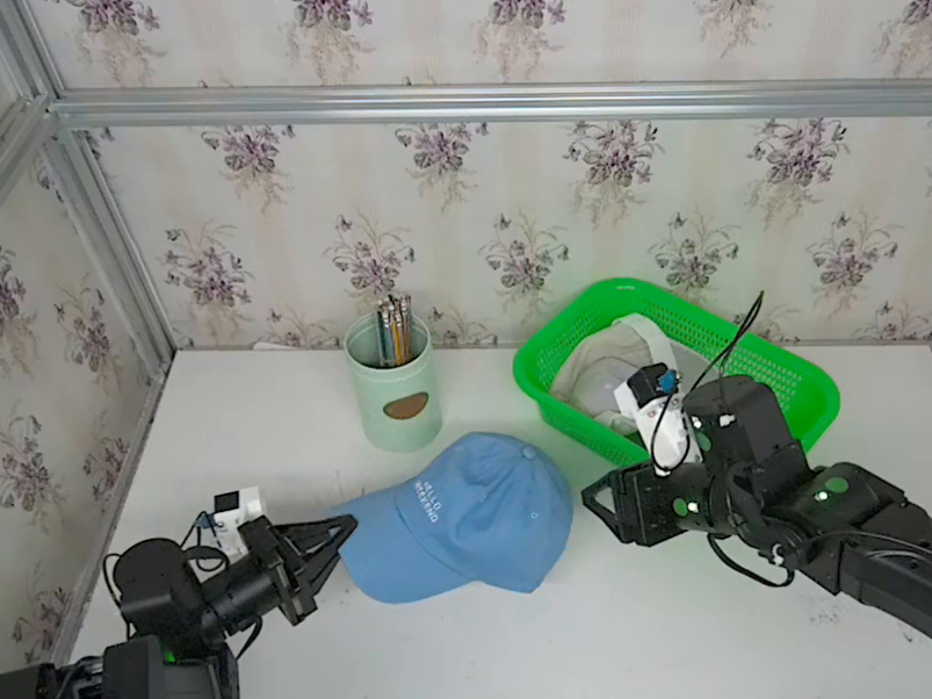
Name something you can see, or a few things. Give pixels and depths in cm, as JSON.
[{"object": "bundle of coloured pencils", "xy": [394, 316], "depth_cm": 102.5}, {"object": "mint green pencil cup", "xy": [403, 406], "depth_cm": 103.4}]
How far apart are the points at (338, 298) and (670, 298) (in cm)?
46.7
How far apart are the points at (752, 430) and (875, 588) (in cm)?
13.4
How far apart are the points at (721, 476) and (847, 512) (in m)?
0.097
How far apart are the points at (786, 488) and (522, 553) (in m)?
0.317
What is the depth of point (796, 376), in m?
1.084
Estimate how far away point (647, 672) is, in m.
0.939
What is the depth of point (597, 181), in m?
1.082
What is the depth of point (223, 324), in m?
1.235
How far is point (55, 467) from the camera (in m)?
1.000
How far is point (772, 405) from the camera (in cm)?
61.5
